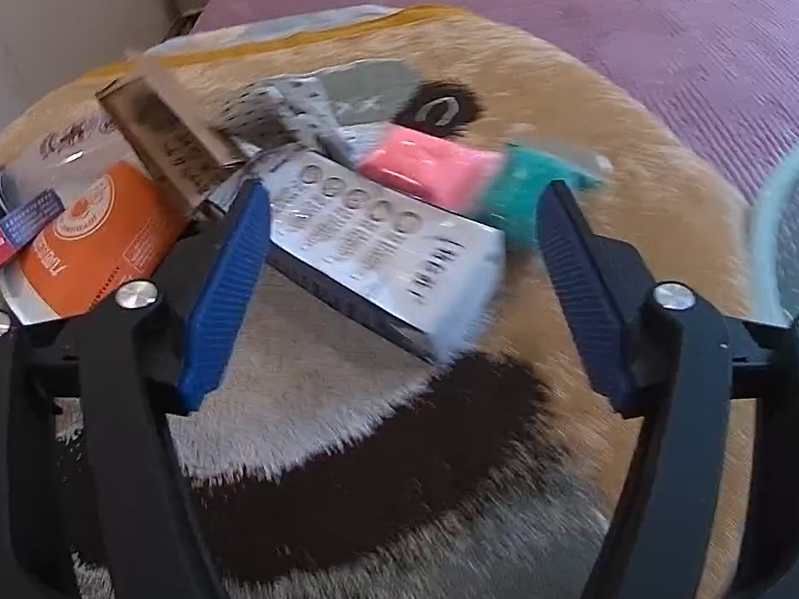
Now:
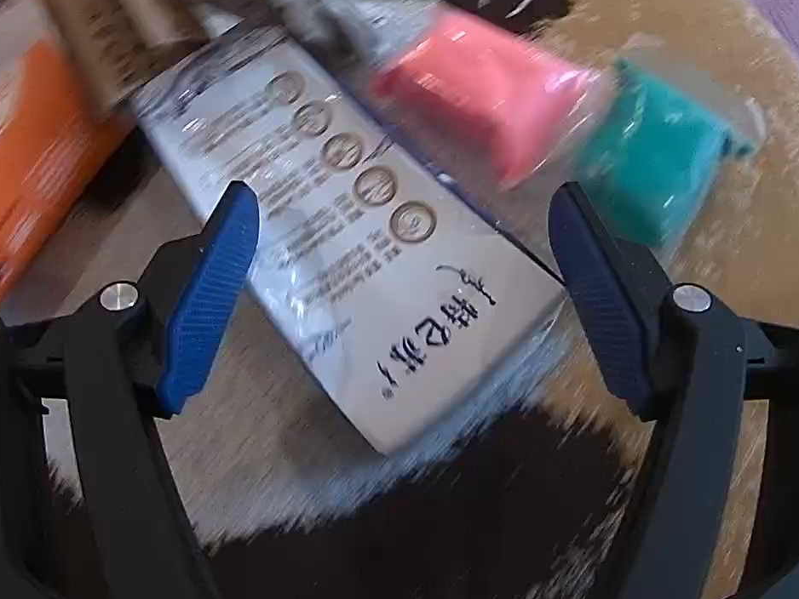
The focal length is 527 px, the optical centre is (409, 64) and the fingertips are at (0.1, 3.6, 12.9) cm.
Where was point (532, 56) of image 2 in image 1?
[452, 149]
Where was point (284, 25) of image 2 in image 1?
[296, 142]
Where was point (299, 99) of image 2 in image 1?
[320, 178]
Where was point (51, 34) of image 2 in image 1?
[131, 161]
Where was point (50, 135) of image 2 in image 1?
[138, 226]
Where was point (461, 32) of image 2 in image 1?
[404, 141]
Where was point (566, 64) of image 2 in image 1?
[475, 150]
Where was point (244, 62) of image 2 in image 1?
[278, 165]
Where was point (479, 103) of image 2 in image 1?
[418, 181]
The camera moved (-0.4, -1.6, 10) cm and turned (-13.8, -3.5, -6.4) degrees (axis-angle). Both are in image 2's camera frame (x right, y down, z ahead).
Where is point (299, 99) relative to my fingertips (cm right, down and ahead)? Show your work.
Same point in image 1: (320, 178)
Lens distortion: too large to triangulate
Depth ~ 14.0 cm
Right of the camera = (x - centre x) * depth / focal length = (299 - 409) * 14.0 / 527 = -2.9 cm
Down from the camera = (y - centre y) * depth / focal length = (99 - 64) * 14.0 / 527 = 0.9 cm
From the fingertips = (right, down, depth) - fingertips = (-2.9, 0.9, 14.0) - (0.1, 3.6, 12.9) = (-3.0, -2.7, 1.1) cm
Is that point where the fingertips would close? no
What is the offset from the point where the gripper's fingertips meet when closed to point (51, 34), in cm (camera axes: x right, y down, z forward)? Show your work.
Same point in image 1: (131, 161)
Lens distortion: too large to triangulate
Depth ~ 16.1 cm
Right of the camera ~ -13.2 cm
Down from the camera ~ -1.1 cm
From the fingertips = (right, down, depth) - fingertips = (-13.2, -1.1, 16.1) - (0.1, 3.6, 12.9) = (-13.3, -4.7, 3.2) cm
Is that point where the fingertips would close? no
